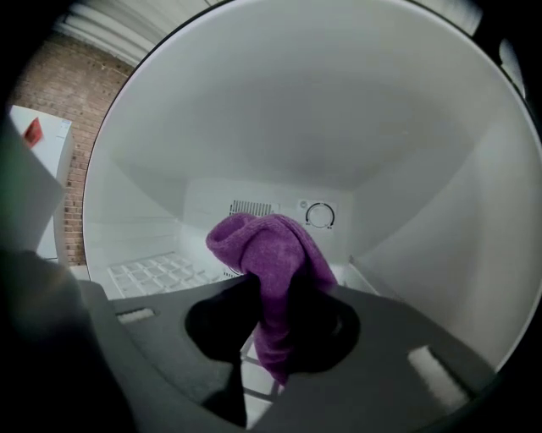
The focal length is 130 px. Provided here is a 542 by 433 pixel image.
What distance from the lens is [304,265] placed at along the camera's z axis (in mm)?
92

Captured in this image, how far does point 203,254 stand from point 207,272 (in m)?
0.040

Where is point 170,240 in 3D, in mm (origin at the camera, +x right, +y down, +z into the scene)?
(-232, 59, 238)

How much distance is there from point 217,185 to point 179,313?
0.719ft

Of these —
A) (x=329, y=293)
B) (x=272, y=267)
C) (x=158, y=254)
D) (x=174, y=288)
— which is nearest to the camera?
(x=329, y=293)

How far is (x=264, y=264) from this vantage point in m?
0.089

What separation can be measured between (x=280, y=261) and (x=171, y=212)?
0.280 metres

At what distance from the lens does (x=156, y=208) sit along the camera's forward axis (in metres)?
0.206

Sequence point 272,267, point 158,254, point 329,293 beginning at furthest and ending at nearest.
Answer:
point 158,254, point 272,267, point 329,293

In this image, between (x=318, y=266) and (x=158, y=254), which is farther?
(x=158, y=254)

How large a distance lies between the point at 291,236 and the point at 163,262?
0.268 m

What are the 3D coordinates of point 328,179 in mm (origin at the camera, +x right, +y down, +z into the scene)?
(78, -50, 171)

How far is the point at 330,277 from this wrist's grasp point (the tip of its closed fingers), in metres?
0.054

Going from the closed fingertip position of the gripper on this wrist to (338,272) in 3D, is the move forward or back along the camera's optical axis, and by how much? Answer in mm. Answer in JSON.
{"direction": "forward", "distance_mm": 82}

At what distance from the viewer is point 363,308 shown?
44 mm

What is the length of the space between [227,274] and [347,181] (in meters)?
0.260

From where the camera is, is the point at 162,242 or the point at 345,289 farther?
the point at 162,242

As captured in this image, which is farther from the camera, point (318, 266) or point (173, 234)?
point (173, 234)

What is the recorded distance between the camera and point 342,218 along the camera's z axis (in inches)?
7.40

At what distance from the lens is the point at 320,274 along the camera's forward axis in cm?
8.6

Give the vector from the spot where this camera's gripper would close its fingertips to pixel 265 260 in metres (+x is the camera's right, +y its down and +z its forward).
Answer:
(0.001, -0.020, -0.017)

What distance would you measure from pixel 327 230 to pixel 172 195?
1.046 feet

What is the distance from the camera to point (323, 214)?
0.194m

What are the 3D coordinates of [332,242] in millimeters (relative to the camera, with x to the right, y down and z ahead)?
(94, 45, 190)

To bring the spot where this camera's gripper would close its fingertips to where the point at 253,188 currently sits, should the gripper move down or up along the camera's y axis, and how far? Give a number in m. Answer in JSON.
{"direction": "up", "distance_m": 0.097}

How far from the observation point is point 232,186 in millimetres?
218

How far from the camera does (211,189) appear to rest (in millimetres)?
228
